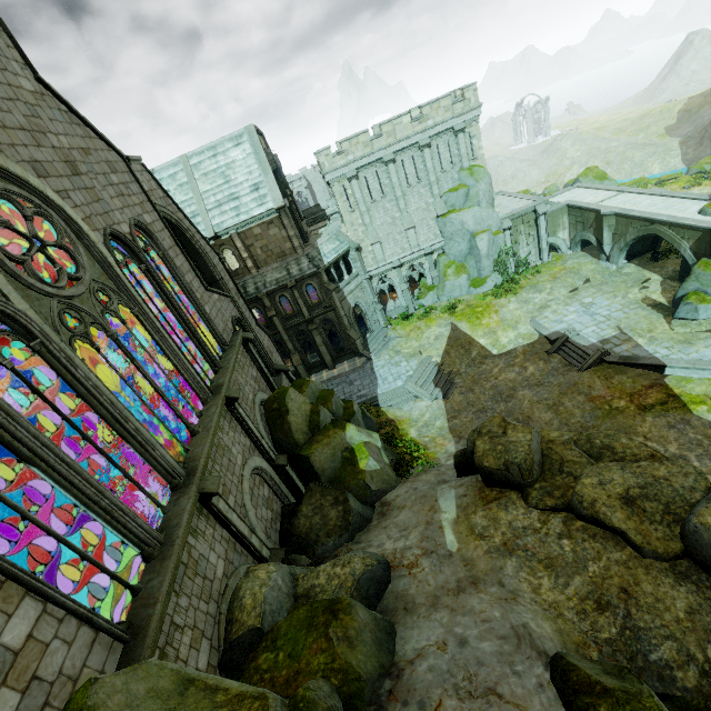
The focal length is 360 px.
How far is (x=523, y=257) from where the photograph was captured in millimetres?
35625

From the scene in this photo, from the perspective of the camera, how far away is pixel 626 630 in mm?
8477

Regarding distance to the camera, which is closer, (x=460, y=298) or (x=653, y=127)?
(x=460, y=298)

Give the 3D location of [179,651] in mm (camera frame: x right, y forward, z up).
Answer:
(-4021, 8117, -6760)

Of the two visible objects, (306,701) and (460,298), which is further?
(460,298)

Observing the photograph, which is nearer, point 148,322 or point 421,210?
point 148,322

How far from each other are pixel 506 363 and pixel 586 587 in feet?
64.8

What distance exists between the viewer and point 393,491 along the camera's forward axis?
17375 mm

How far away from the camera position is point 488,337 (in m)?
29.5

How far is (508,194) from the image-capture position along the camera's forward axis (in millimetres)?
38031

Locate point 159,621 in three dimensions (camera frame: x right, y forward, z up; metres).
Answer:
(-4.19, 7.60, -5.69)

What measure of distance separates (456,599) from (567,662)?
2963 mm

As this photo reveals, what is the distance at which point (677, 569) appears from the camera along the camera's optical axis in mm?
9070

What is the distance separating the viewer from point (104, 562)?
60.4 feet

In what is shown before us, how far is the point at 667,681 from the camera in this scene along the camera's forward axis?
765cm

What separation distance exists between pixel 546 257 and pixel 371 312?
18.3 m

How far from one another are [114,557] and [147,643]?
1598 cm

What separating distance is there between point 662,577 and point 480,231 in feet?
92.6

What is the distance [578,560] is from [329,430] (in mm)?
11722

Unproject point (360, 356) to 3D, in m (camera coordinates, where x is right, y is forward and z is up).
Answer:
(0.47, 33.56, -0.05)

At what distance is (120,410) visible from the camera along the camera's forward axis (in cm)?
945

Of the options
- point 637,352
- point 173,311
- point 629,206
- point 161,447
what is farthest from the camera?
point 629,206

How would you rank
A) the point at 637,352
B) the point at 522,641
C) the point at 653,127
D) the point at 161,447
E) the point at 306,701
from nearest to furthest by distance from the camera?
the point at 306,701 < the point at 522,641 < the point at 161,447 < the point at 637,352 < the point at 653,127
